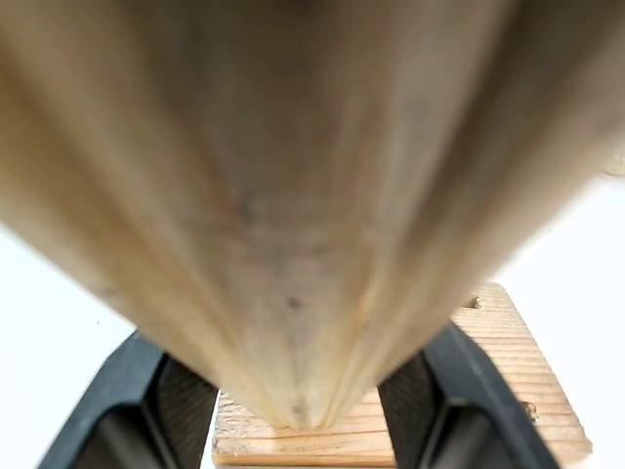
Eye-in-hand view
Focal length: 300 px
[request] please estimate depth for the surface at (580,286)
A. 0.304 meters
B. 0.179 meters
[reply] A.
[request] How far off is the surface at (282,438) from whoever took this picture?
A. 0.183 meters
B. 0.058 meters
C. 0.032 meters
D. 0.103 meters
[reply] D.
[request] How far off is the surface at (471,198) from whoever took this picture?
A. 0.041 meters
B. 0.059 meters
[reply] A.
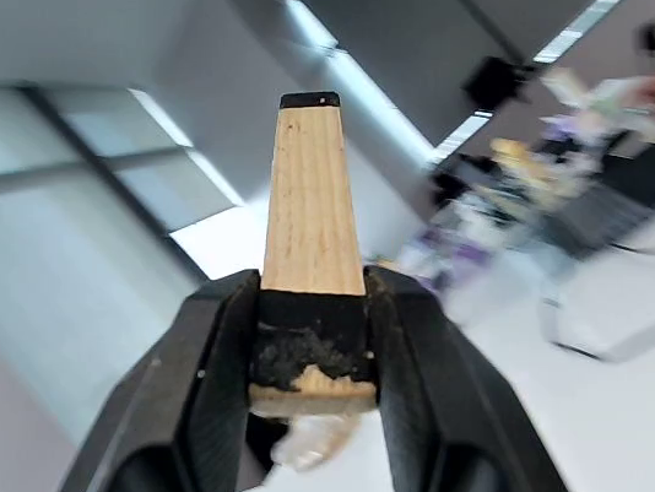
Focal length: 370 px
[request] please estimate depth for the surface at (588,307)
A. 1.017 meters
B. 0.238 meters
C. 0.491 meters
[reply] C.
[request] How far off is the surface at (600,406) from whoever took this picture?
A. 0.350 meters
B. 0.097 meters
C. 0.185 meters
[reply] A.
[request] How far off is the surface at (265,401) from whoever took this picture?
A. 0.080 meters
B. 0.009 meters
C. 0.018 meters
D. 0.038 meters
[reply] A.
